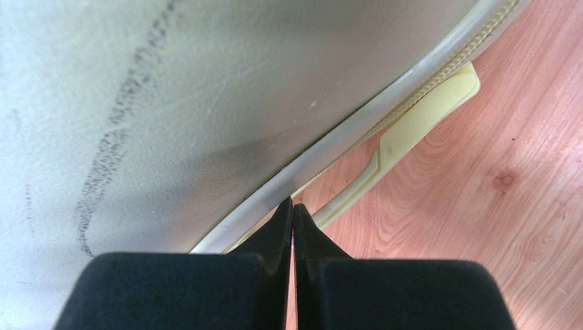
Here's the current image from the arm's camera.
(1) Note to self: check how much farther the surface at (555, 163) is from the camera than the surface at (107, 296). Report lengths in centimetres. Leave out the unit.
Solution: 13.9
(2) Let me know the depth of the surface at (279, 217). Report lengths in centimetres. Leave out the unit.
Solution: 11.8
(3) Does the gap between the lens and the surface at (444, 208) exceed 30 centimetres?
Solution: no
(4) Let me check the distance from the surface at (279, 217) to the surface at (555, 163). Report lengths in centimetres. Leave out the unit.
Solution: 16.6
